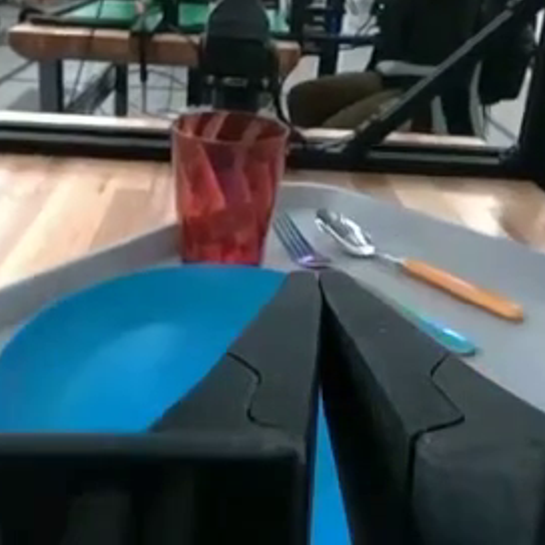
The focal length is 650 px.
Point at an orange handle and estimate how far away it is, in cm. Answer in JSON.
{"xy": [421, 271], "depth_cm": 52.1}
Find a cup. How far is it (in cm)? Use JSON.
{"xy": [225, 195], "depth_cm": 48.4}
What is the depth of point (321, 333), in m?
0.083
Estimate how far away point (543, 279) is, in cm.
50.8
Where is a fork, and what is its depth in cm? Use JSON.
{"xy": [301, 251], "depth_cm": 54.9}
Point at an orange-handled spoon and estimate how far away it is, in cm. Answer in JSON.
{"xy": [335, 225], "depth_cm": 59.5}
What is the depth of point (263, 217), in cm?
50.5
